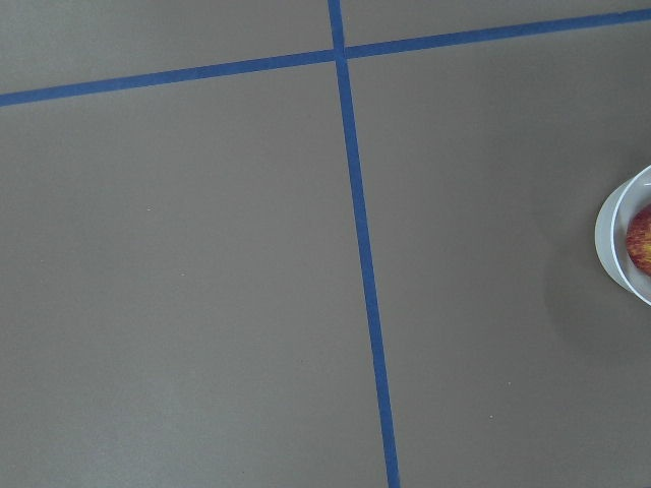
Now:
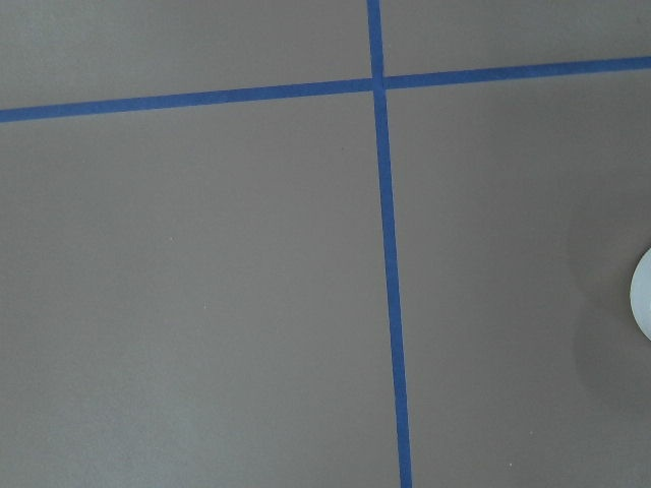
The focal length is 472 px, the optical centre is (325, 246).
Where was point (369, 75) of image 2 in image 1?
[331, 46]
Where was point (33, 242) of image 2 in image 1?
[17, 221]
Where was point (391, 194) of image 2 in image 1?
[358, 157]
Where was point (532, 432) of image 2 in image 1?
[511, 384]
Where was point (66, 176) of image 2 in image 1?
[48, 156]
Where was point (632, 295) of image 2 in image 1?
[596, 241]
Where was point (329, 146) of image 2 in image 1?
[296, 115]
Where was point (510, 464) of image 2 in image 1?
[491, 417]
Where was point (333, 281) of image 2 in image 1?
[307, 243]
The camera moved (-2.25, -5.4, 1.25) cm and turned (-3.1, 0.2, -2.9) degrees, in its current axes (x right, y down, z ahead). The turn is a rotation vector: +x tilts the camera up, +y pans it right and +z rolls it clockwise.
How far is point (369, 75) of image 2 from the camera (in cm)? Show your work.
In image 1: (331, 46)
Lens distortion: small
Without the rotation = (331, 46) rotated by (3.1, -0.2, 2.9) degrees = (341, 16)
Parallax in y = 16 - 75 = -59 px
Pixels from centre = 16 - 246 = -230 px
Depth = (focal length * move down - pixels from centre * move ahead) / parallax = (472 * (-5.4) - (-230) * 1.25) / (-59) = (-2548.8 - (-287.5)) / (-59) = -2261.3 / (-59) = 38.3 cm
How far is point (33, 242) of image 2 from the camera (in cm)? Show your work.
In image 1: (17, 221)
Lens distortion: small
Without the rotation = (17, 221) rotated by (3.1, -0.2, 2.9) degrees = (15, 179)
Parallax in y = 179 - 242 = -63 px
Pixels from centre = 179 - 246 = -67 px
Depth = (focal length * move down - pixels from centre * move ahead) / parallax = (472 * (-5.4) - (-67) * 1.25) / (-63) = (-2548.8 - (-83.75)) / (-63) = -2465.05 / (-63) = 39.1 cm
